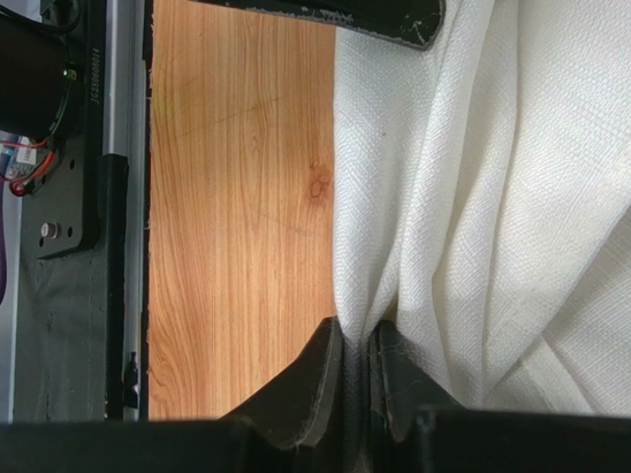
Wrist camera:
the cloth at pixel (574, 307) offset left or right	5.5cm right
